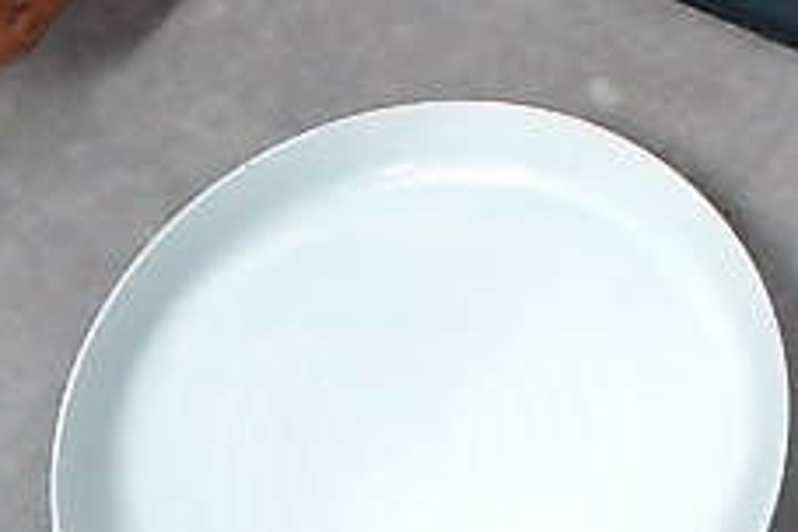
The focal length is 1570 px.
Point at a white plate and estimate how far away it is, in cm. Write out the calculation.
Position in the image: (428, 407)
Endpoints: (54, 449), (782, 449)
Apparent size = 782 - 54 = 728 px
True size ~ 18.5 cm
Depth = focal length * true size / apparent size = 1570 * 18.5 / 728 = 39.9 cm
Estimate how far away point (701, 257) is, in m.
0.387
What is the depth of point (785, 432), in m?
0.355
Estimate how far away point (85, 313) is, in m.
0.453
